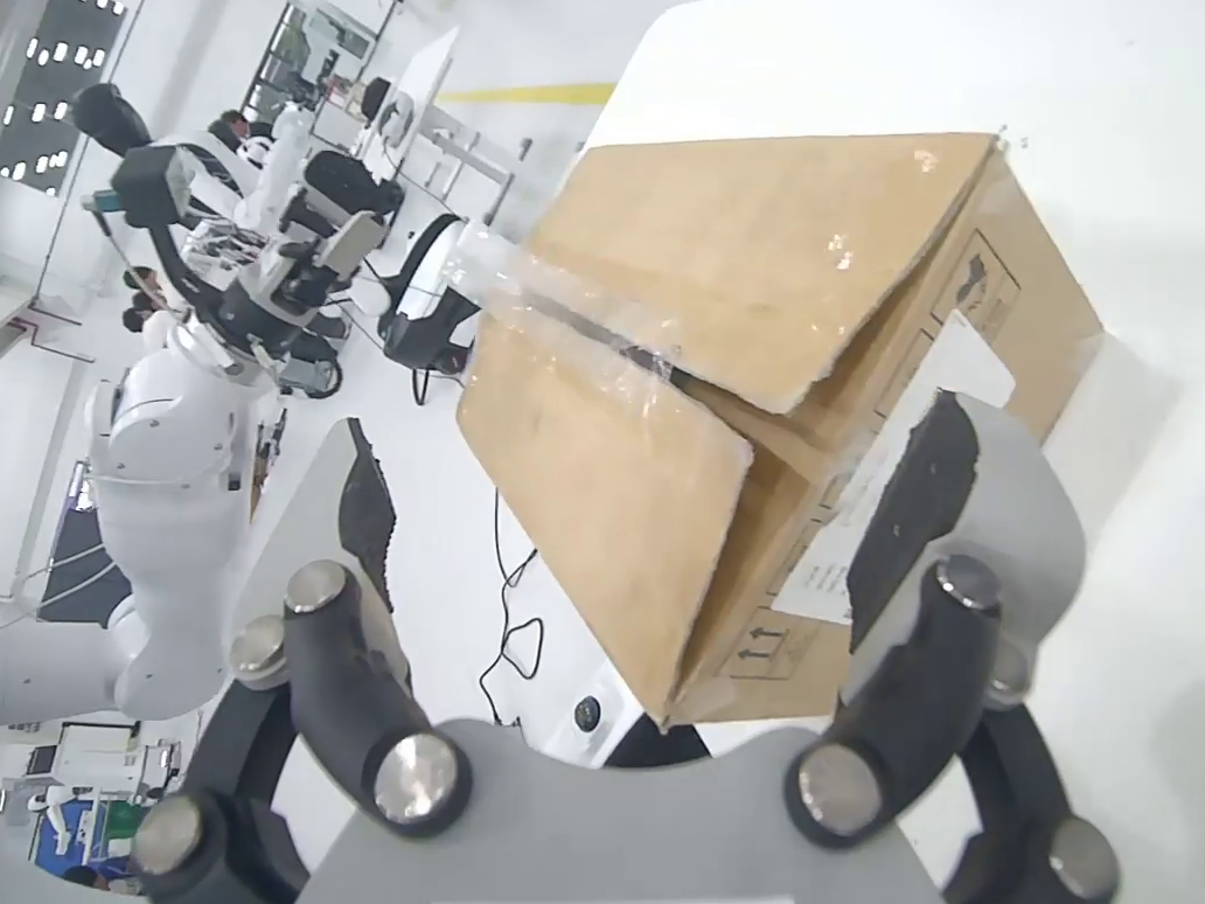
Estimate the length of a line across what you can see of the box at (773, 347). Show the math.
Real size ≈ 24.3 cm
Edge pixels: (574, 604), (940, 134)
Apparent size = sqrt((940 - 574)^2 + (604 - 134)^2) = 596 px
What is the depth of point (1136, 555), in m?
0.235
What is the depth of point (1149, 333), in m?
0.255
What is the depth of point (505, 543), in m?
1.807
